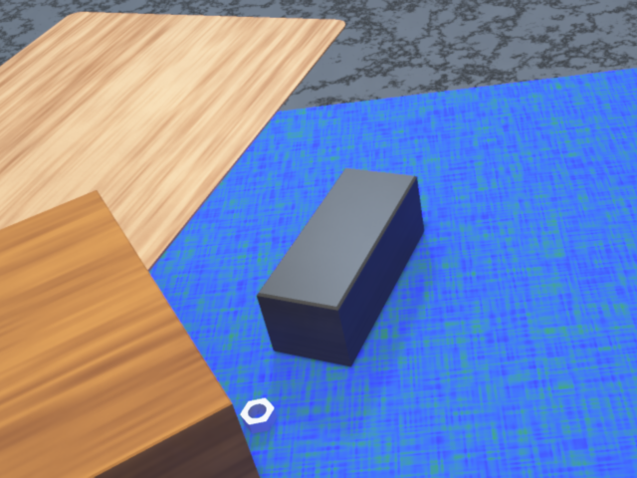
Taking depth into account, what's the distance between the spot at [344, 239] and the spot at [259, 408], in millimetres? about 66 mm
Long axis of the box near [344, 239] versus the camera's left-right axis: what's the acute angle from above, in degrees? about 65 deg
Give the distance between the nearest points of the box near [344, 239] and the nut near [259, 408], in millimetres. about 24 mm
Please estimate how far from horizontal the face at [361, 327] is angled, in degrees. about 90 deg
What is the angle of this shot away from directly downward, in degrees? about 52 deg
